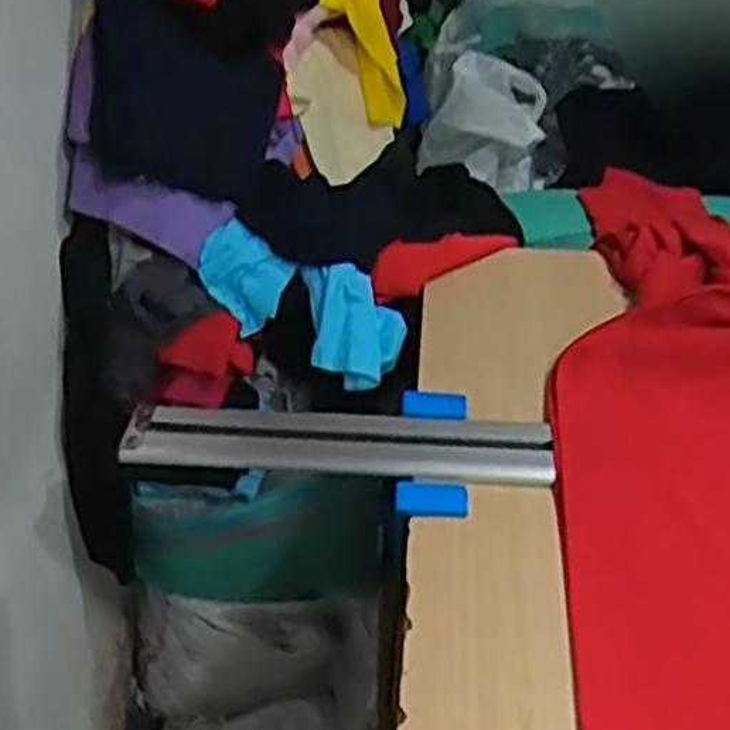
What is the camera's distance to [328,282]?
1241mm

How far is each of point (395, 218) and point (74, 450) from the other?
0.569 meters

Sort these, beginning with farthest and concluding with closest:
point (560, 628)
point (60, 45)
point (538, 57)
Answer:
point (538, 57) → point (60, 45) → point (560, 628)

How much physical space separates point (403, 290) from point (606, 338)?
0.276 metres

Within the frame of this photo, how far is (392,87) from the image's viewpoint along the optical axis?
1600 mm

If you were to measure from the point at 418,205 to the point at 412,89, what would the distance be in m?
0.556

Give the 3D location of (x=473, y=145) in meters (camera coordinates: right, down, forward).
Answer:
(0.194, -0.395, 1.843)

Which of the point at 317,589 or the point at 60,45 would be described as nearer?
the point at 60,45

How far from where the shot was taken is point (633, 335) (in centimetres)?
110.3

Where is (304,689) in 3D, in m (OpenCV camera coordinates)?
(-0.088, 0.476, 1.493)

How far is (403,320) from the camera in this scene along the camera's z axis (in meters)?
1.251

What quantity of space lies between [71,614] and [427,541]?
0.683m

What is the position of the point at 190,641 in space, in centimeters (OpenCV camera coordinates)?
(-26.2, 41.5, 151.9)

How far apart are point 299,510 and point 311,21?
2.242 ft

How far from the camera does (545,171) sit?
191.6 centimetres

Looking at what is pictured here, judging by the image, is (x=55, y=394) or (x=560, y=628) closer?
(x=560, y=628)

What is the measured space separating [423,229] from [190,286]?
406mm

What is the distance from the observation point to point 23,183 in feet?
3.600

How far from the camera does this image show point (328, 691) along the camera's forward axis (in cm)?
148.0

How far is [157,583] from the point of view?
1.506 meters

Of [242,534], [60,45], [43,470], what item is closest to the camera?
[60,45]

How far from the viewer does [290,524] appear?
4.734 ft
